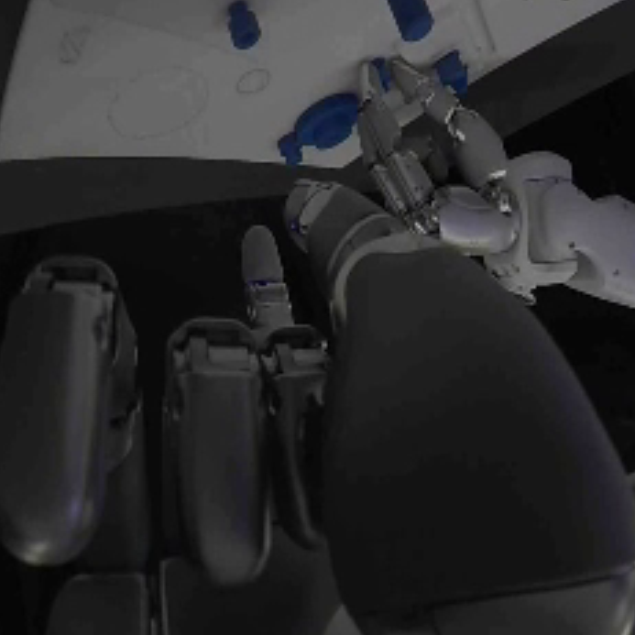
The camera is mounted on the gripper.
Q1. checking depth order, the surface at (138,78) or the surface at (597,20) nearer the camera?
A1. The surface at (138,78)

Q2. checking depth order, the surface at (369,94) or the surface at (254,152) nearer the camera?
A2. The surface at (369,94)

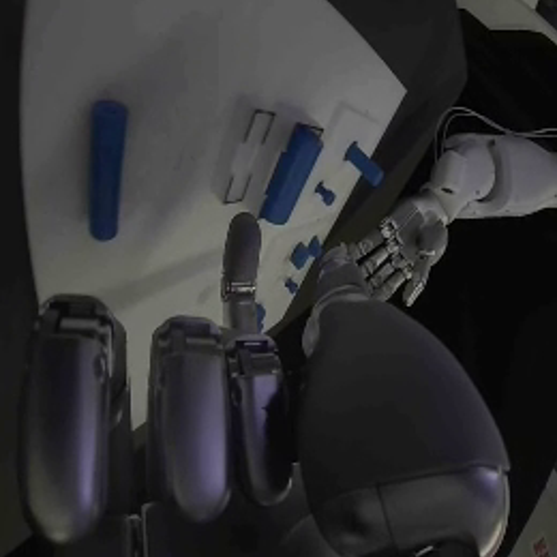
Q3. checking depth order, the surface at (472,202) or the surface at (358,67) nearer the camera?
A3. The surface at (358,67)

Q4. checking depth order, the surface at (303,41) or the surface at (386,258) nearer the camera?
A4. The surface at (303,41)

